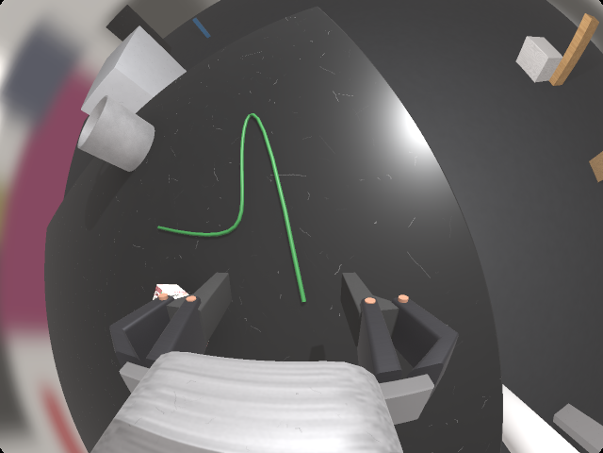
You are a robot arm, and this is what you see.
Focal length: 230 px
For alignment with the mug, would you move the gripper left or right?
=> Left!
For alignment with pixel [358, 50], would you move the gripper left or right?
=> Right!
For alignment with pixel [350, 246], would you move the gripper left or right?
=> Right!
For alignment with pixel [272, 28], would you move the gripper left or right?
=> Left!
